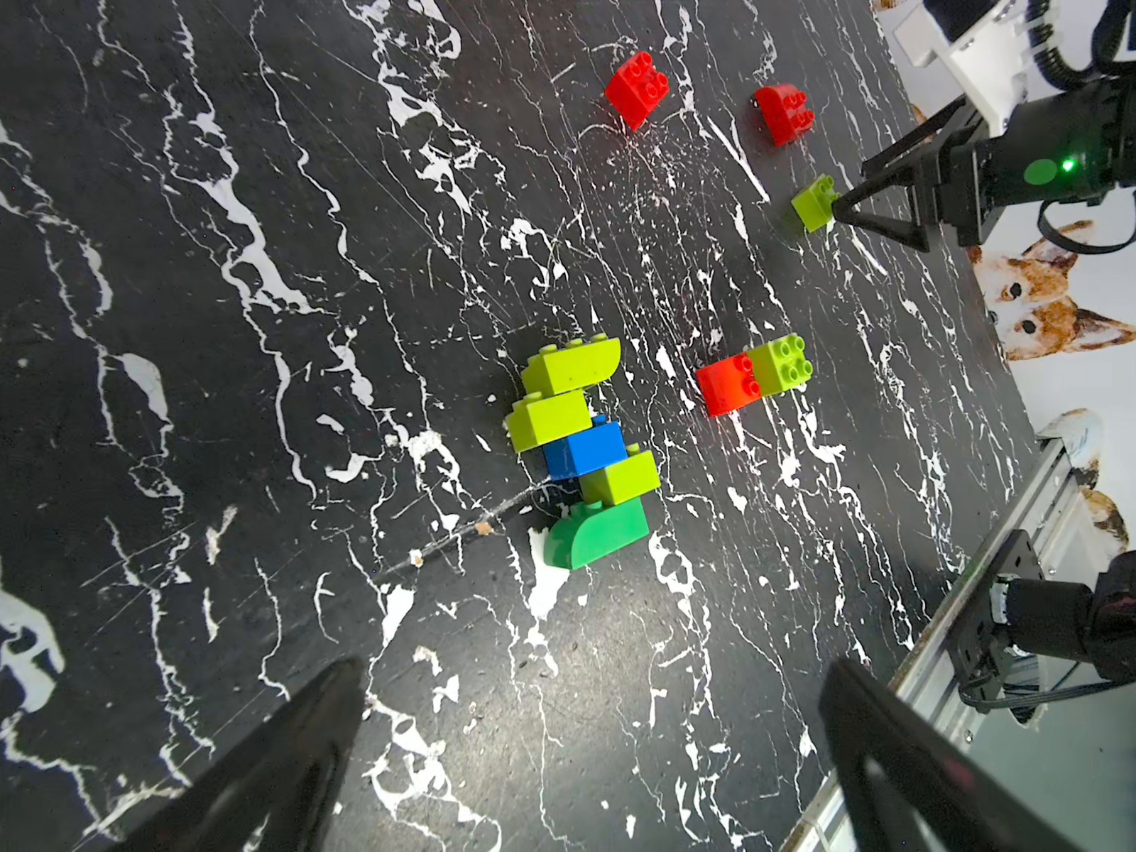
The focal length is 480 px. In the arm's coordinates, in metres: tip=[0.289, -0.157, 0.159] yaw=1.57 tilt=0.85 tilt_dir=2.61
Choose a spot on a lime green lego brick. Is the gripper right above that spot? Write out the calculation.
Lime green lego brick: pixel (581, 365)
Spot straight below the gripper: (437, 605)
Gap right in the image ≈ 0.054 m
Gap up in the image ≈ 0.106 m
Image right, in the arm's axes = (cos(yaw), sin(yaw)) = (cos(1.57), sin(1.57)) = (0.001, 1.000)
Image up, in the arm's axes = (-sin(yaw), cos(yaw)) = (-1.000, 0.001)
Move = gap right × image right + gap up × image up = 0.054 × (0.001, 1.000) + 0.106 × (-1.000, 0.001) = (-0.106, 0.054) m
Target = tip + move = (0.289, -0.157) + (-0.106, 0.054) = (0.183, -0.103) m
Distance to move = √((-0.106)² + 0.054²) = 0.119 m
Lined up (within 0.02 m)? 0.119 ≥ 0.02, so no
